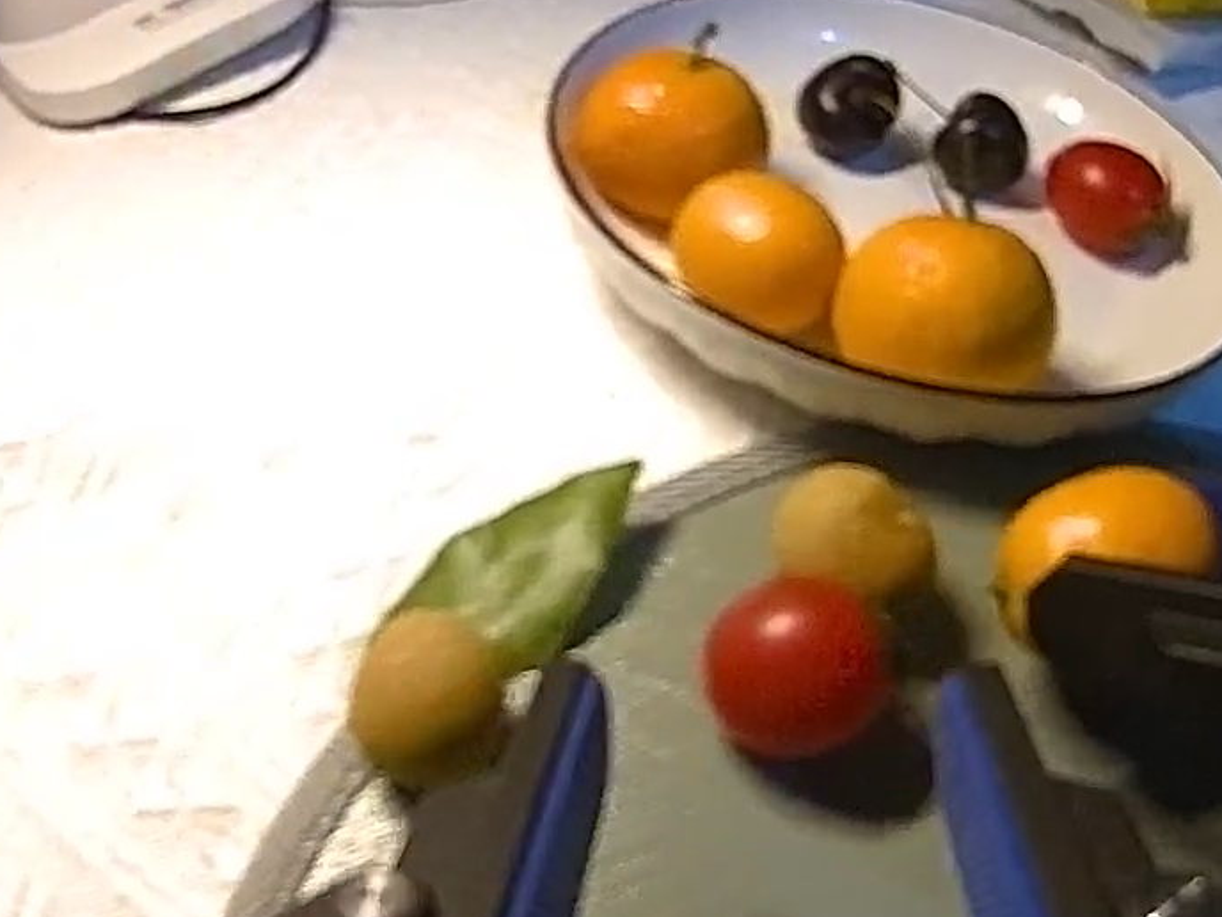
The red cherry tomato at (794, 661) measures 1in across.
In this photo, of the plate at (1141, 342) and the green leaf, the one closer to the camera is the green leaf.
